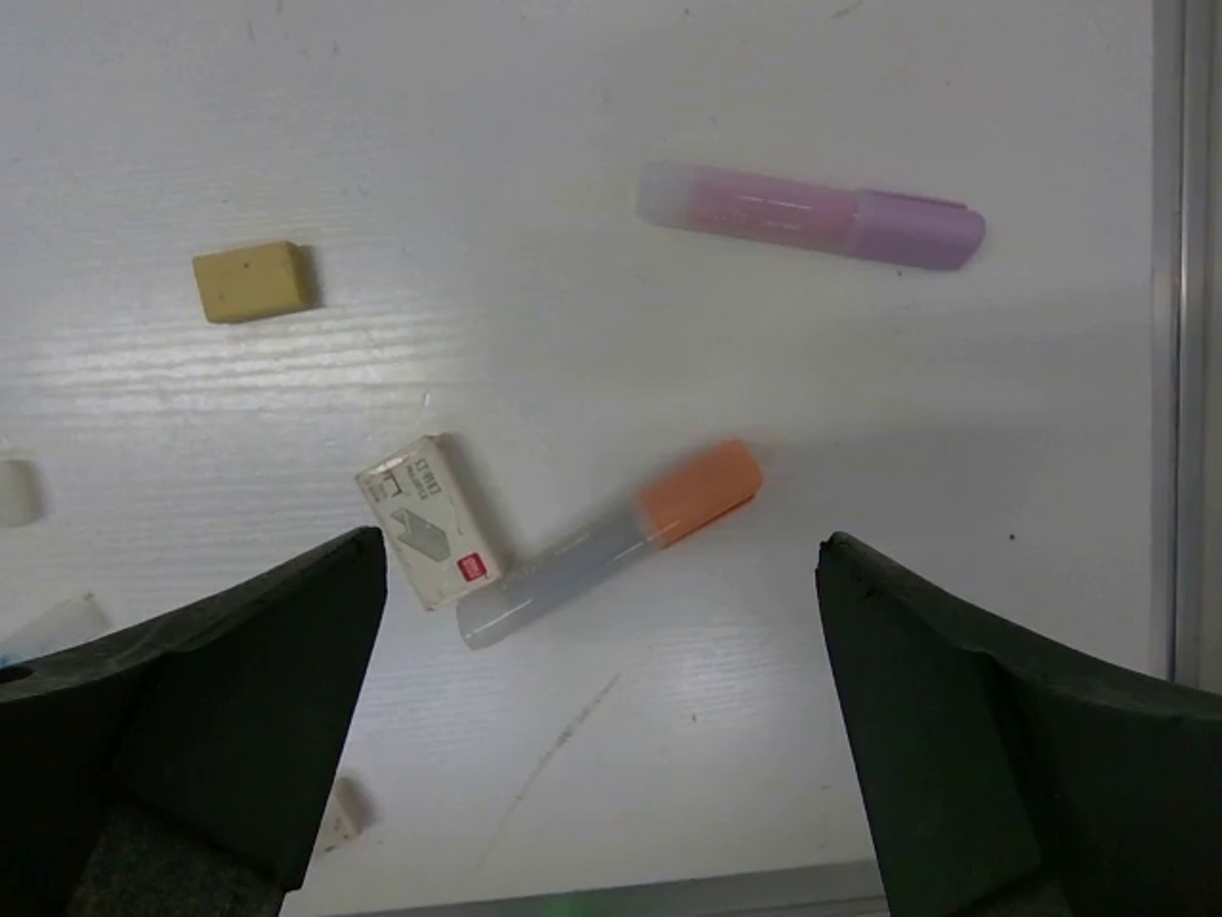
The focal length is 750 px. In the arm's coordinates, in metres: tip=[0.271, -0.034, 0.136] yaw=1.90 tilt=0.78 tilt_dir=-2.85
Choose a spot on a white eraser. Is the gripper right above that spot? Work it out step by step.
White eraser: at (434, 522)
Spot straight below the gripper: (602, 476)
Gap right in the picture ≈ -0.057 m
Gap up in the picture ≈ -0.013 m
Picture right, in the arm's axes = (cos(yaw), sin(yaw)) = (cos(1.90), sin(1.90)) = (-0.323, 0.946)
Picture up, in the arm's axes = (-sin(yaw), cos(yaw)) = (-0.946, -0.323)
Move = gap right · picture right + gap up · picture up = -0.057 · (-0.323, 0.946) + (-0.013) · (-0.946, -0.323) = (0.031, -0.050) m
New position = tip + move = (0.271, -0.034) + (0.031, -0.050) = (0.302, -0.084) m
Length of the move = √(0.031² + (-0.050)²) = 0.059 m
Lined up (within 0.02 m)? 0.059 ≥ 0.02, so no
